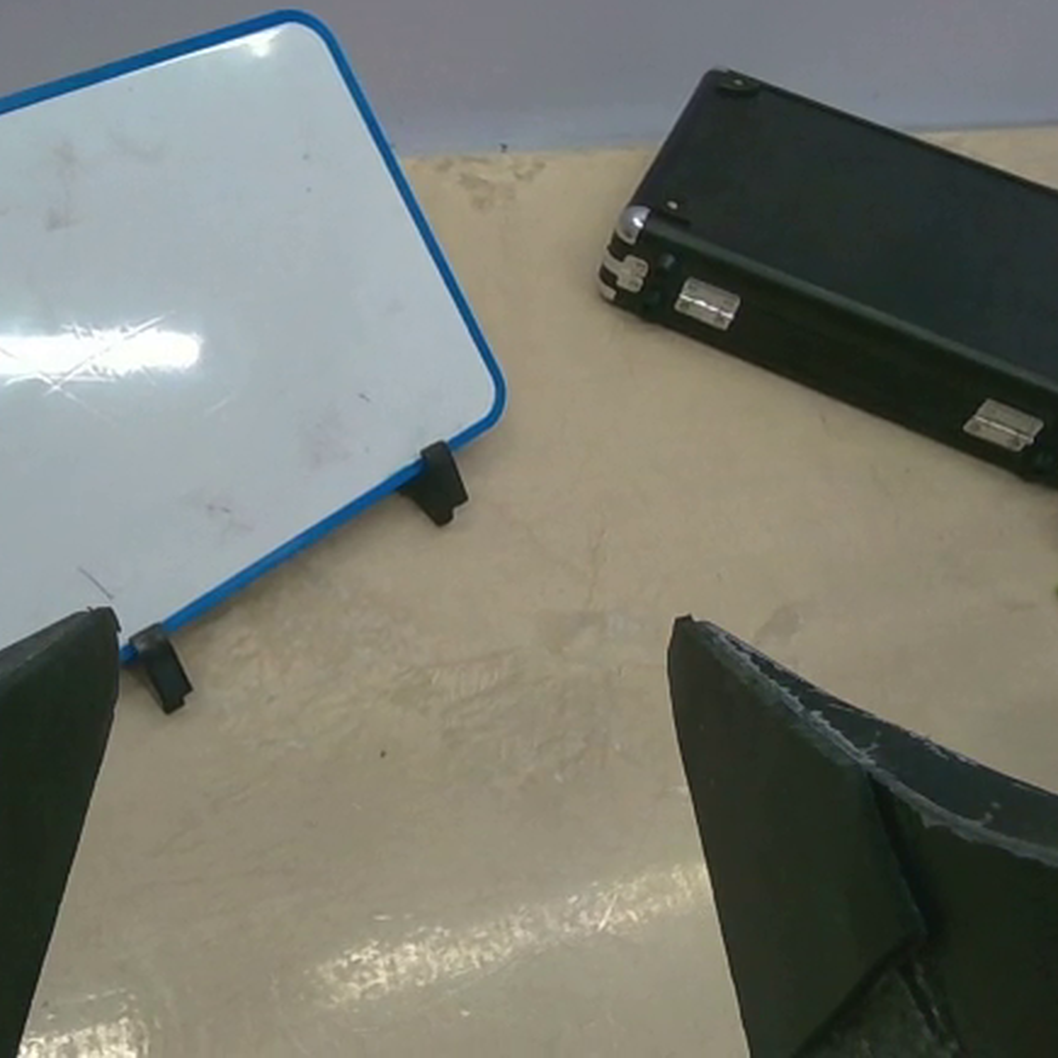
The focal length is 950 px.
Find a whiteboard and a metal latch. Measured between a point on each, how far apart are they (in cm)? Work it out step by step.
Whiteboard: pixel (59, 348), depth ≈ 36.4 cm
Metal latch: pixel (998, 425), depth ≈ 50.3 cm
Gap in the image plane ≈ 44.6 cm
Depth gap = 50.3 - 36.4 = 13.9 cm
Straight-line distance = √(gap in the image plane² + depth gap²) = √(44.6² + 13.9²) = 46.7 cm
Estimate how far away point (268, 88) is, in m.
0.41
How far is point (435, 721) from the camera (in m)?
0.39
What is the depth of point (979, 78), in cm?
75.8
